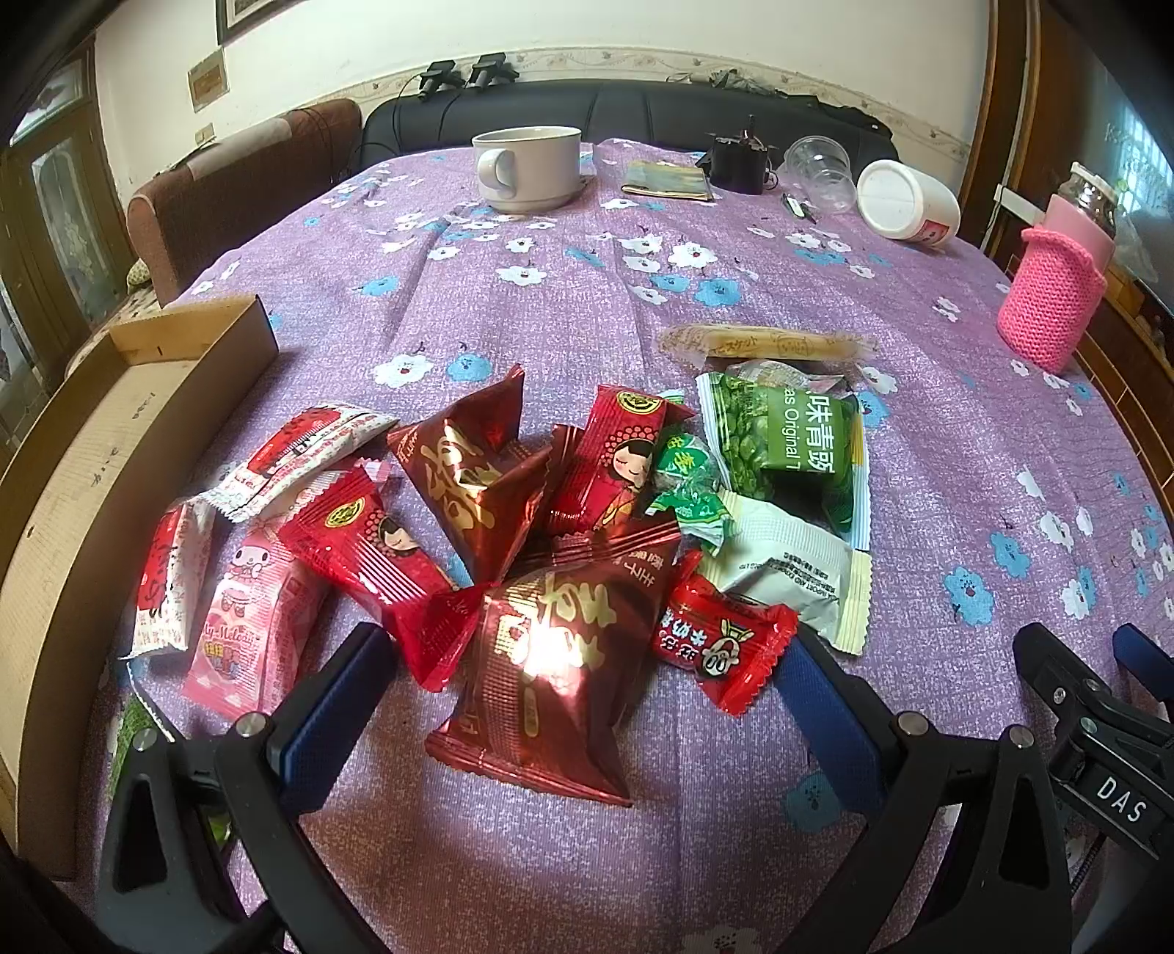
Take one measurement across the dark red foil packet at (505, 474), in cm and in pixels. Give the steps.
True size ≈ 3.6 cm
Opposite edges: (434, 513), (550, 450)
Size in pixels = √((550 − 434)² + (513 − 450)²) = 132 px
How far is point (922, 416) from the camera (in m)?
0.163
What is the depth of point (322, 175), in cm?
107.2
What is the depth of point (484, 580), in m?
0.111
